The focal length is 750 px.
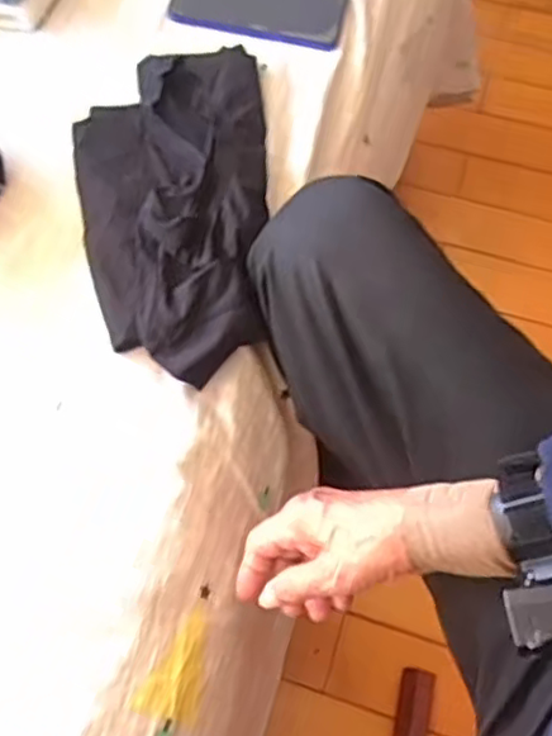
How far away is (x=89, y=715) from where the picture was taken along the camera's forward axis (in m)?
0.44

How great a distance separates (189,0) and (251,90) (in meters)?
0.14

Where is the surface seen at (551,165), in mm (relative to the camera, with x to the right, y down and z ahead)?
(430, -317, 1208)

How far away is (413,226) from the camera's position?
0.50 metres

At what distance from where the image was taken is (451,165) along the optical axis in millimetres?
1158

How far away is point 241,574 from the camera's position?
0.52 meters

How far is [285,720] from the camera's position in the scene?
0.79 m

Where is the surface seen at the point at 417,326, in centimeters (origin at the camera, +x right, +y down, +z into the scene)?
(8.7, -2.6, 47.2)

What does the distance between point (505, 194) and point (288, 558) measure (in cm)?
81.0

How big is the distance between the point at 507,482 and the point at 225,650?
0.23m

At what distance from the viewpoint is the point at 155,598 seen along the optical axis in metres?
0.48

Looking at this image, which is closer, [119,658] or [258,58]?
[119,658]

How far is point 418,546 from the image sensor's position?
0.43 metres

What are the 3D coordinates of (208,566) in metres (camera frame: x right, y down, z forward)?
(-0.047, 0.138, 0.518)

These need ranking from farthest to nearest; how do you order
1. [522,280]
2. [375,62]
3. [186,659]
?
1. [522,280]
2. [375,62]
3. [186,659]

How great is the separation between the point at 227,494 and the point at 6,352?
20.8cm

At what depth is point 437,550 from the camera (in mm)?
433

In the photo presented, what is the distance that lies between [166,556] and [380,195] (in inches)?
10.95

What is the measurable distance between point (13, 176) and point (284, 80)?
246 millimetres

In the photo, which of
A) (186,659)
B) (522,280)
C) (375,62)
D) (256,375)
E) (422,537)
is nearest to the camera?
(422,537)

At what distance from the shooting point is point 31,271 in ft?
2.00

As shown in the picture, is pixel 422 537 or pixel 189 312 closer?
pixel 422 537
